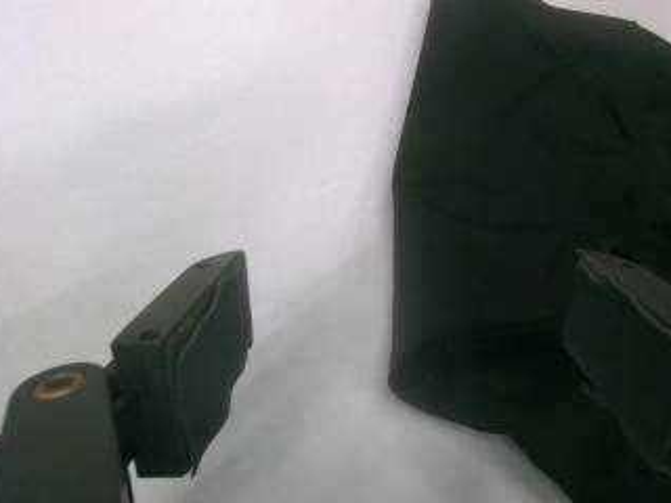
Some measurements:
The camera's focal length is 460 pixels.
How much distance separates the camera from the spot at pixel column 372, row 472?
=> 0.126 m
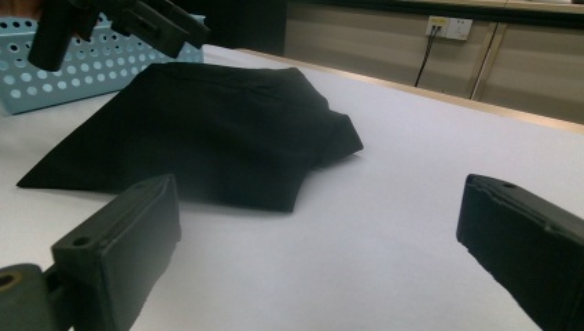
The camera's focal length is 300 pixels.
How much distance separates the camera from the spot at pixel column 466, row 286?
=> 0.169 m
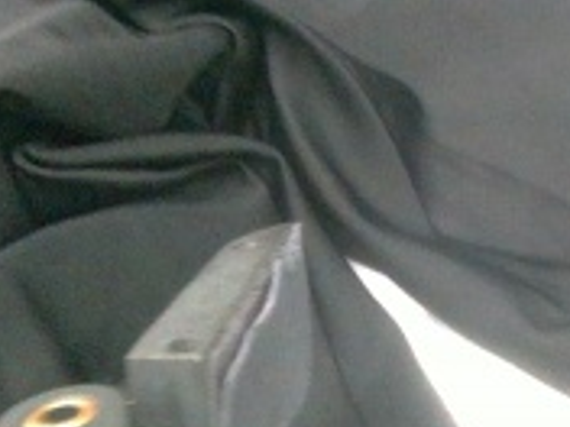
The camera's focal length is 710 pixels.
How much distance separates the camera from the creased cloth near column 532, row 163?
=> 0.179 m
